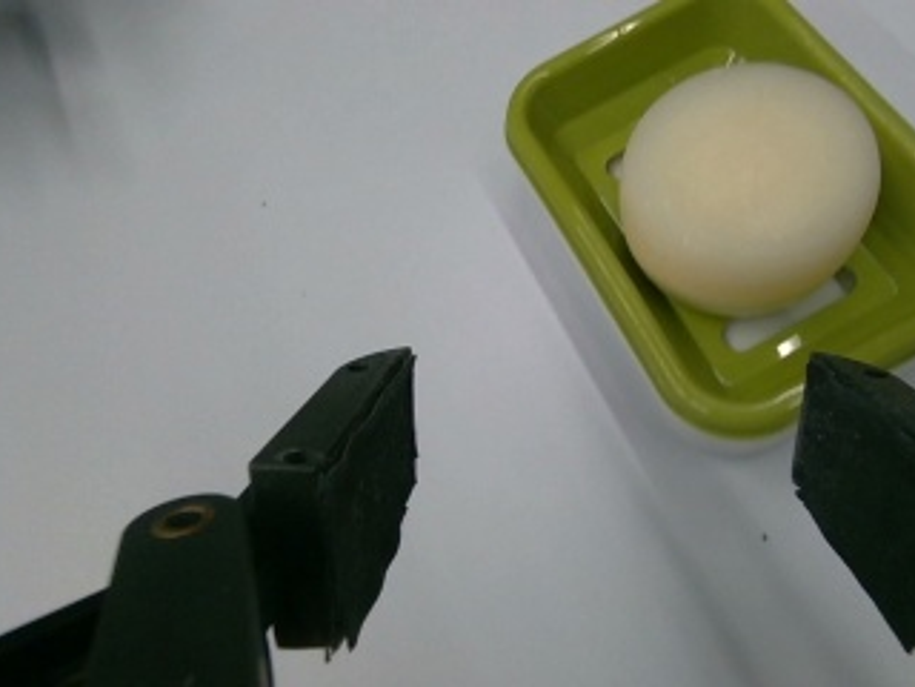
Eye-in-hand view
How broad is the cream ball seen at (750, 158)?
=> 6.3 centimeters
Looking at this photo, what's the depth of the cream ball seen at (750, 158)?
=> 15.6 centimeters
